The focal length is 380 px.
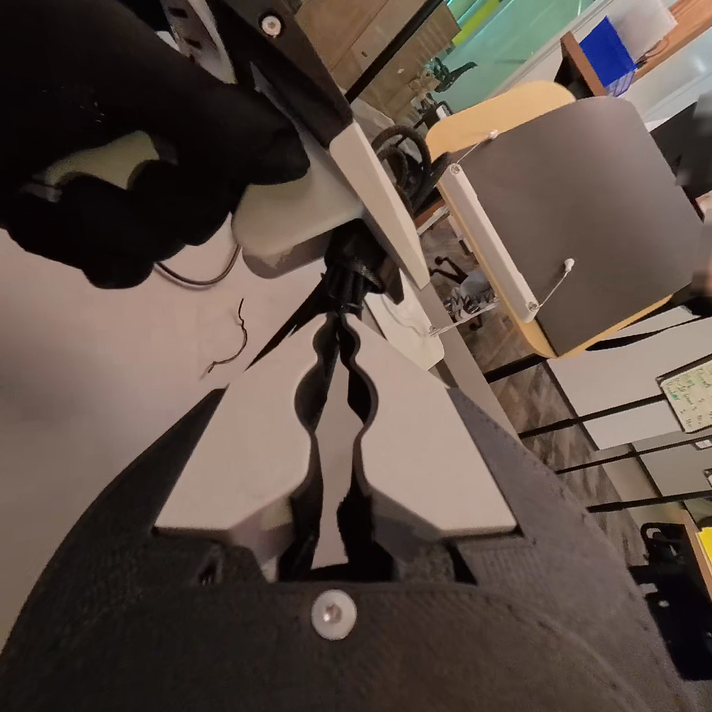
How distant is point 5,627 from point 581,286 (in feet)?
1.911

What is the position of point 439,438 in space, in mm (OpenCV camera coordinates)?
(18, 18, 82)

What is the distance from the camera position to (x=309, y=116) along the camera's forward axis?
12.9 centimetres

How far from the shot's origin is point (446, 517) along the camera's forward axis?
6.7 cm

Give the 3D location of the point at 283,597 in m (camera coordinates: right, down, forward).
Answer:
(-0.010, 0.033, 0.051)

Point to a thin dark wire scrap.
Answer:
(246, 337)

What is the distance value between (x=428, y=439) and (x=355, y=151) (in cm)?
10.5

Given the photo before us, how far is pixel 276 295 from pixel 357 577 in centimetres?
27.2

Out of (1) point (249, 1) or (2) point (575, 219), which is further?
(2) point (575, 219)

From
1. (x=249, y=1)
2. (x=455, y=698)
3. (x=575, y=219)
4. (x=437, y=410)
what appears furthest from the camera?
(x=575, y=219)

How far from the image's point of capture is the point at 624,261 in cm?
50.3

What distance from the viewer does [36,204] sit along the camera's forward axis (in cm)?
13.2

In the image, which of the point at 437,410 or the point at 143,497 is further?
the point at 437,410

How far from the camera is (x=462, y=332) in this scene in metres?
2.986

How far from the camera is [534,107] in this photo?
515 millimetres

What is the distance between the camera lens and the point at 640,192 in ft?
1.746

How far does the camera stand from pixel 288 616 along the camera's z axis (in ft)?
0.161

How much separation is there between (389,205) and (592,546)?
4.71 inches
